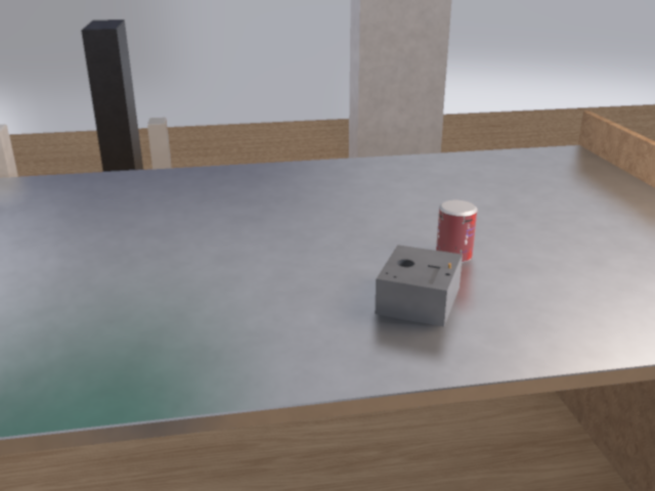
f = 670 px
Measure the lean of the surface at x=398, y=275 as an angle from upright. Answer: 90 degrees
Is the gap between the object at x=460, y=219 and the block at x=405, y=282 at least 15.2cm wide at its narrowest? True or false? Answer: false
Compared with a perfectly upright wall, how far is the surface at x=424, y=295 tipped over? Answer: 0 degrees
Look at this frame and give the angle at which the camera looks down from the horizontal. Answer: 25 degrees
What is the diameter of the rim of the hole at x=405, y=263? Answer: 3.2cm
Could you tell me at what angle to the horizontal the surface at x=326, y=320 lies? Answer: 0 degrees
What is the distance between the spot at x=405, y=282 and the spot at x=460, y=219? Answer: 24.0cm
